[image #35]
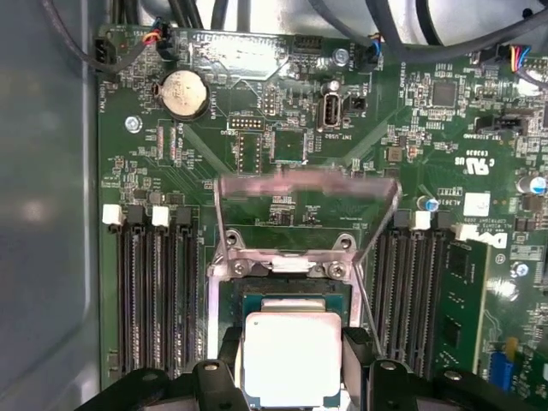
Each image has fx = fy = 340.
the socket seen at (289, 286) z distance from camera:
159 millimetres.
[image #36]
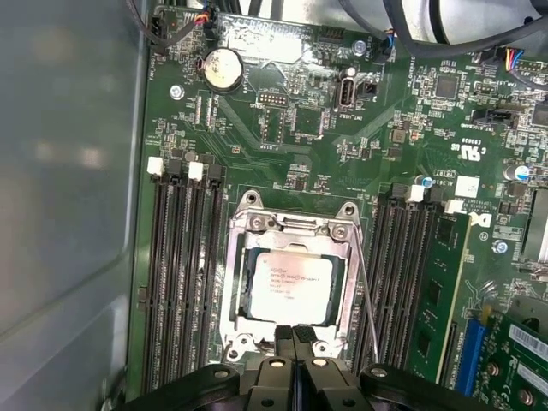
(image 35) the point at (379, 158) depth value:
165 millimetres.
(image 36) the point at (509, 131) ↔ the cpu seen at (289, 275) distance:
151 millimetres.
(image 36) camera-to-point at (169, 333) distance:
200 millimetres.
